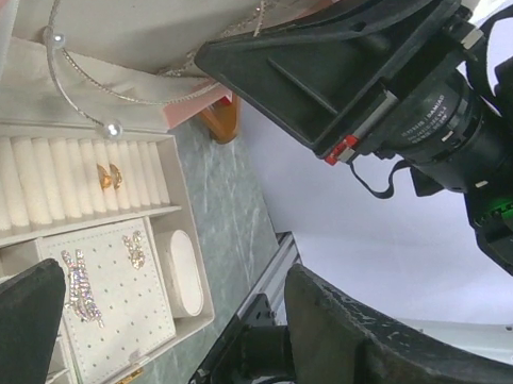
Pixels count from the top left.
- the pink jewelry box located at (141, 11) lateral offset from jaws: 2.2 cm left
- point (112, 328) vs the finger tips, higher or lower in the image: lower
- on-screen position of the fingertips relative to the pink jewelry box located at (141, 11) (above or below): below
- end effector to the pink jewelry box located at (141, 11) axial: 15.8 cm
